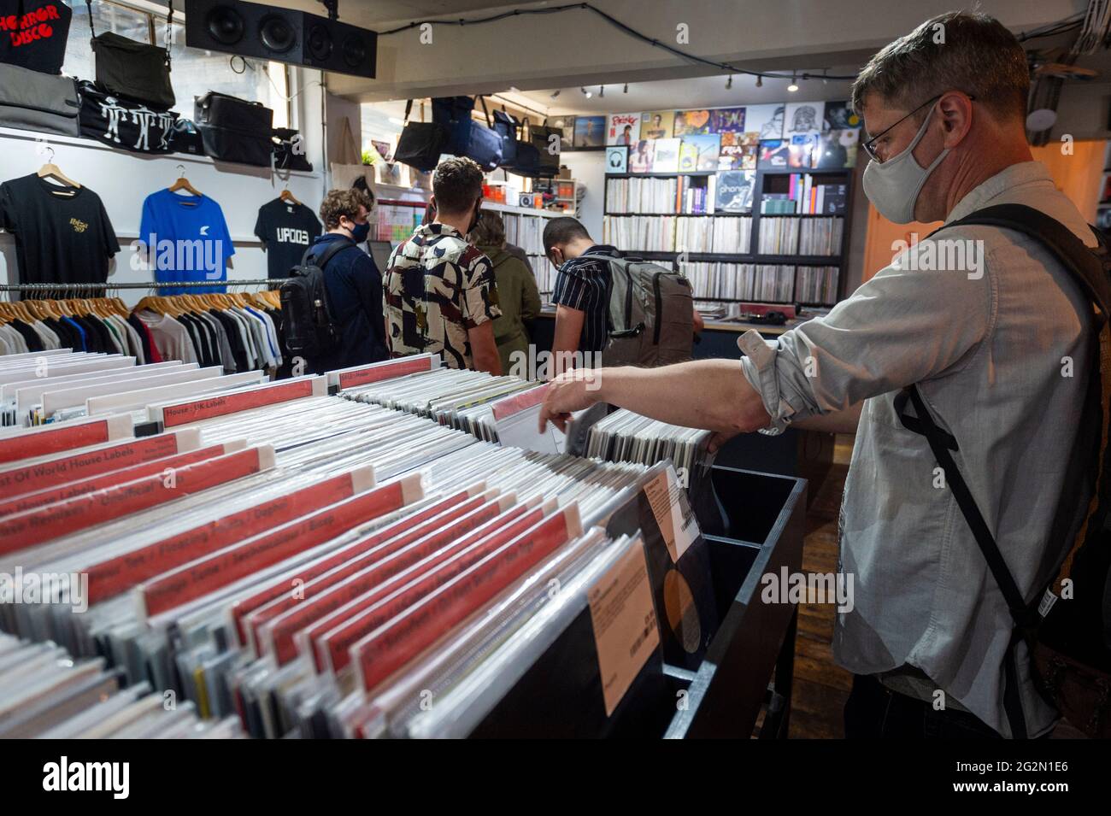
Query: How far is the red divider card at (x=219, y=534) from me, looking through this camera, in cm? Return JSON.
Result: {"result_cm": 71.0}
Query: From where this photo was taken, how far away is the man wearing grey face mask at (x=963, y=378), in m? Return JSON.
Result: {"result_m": 1.010}
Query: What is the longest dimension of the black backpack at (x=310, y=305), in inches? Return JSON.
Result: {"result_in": 16.4}
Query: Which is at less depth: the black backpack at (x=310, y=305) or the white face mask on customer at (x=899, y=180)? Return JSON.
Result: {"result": "white face mask on customer"}
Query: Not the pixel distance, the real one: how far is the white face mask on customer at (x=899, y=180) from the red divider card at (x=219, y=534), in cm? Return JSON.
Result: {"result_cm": 101.6}
